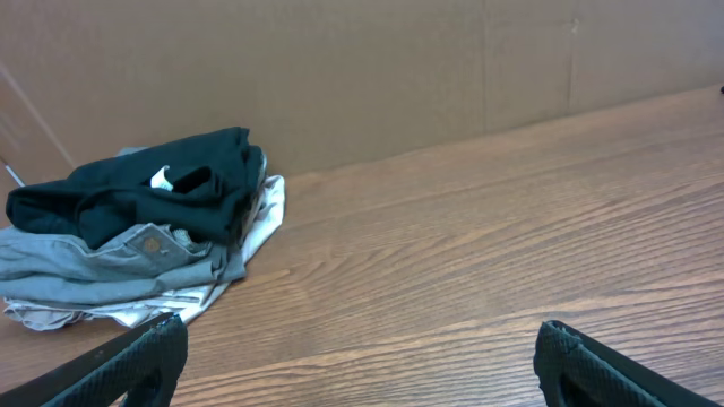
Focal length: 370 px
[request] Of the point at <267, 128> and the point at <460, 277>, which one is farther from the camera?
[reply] My answer is the point at <267, 128>.
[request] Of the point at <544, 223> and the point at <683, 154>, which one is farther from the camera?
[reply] My answer is the point at <683, 154>.
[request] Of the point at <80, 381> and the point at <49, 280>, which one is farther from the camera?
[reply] My answer is the point at <49, 280>.
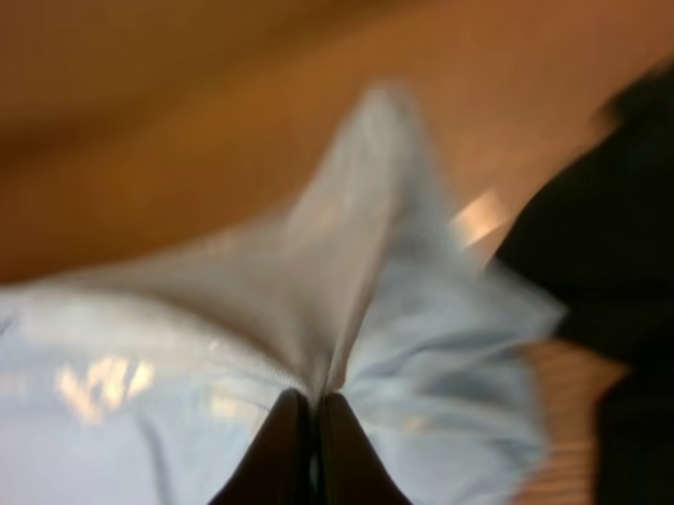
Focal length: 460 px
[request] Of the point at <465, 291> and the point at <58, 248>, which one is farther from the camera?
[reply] My answer is the point at <58, 248>.
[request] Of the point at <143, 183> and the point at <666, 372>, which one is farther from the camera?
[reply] My answer is the point at <143, 183>.
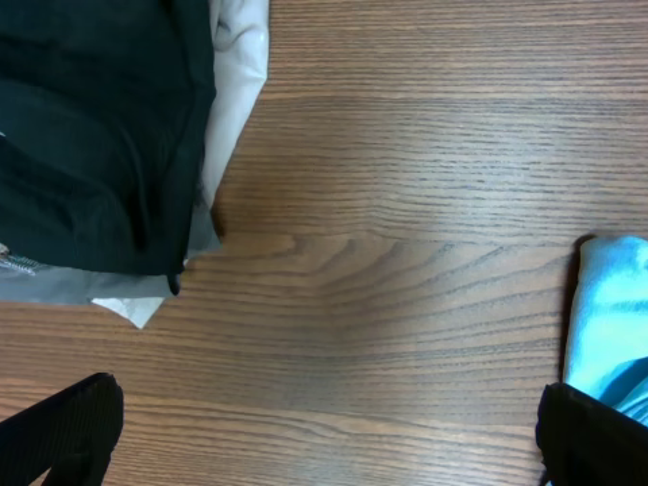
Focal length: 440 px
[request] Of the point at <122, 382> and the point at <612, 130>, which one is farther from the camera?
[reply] My answer is the point at <122, 382>.
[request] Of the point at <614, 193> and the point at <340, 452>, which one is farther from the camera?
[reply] My answer is the point at <340, 452>.
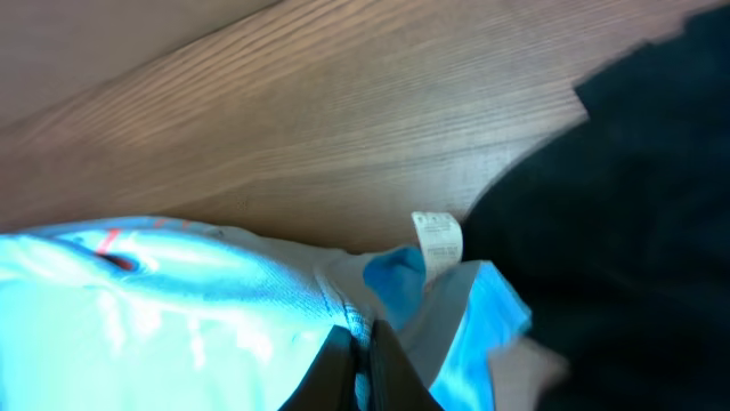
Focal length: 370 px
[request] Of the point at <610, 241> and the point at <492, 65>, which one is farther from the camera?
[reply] My answer is the point at <492, 65>.
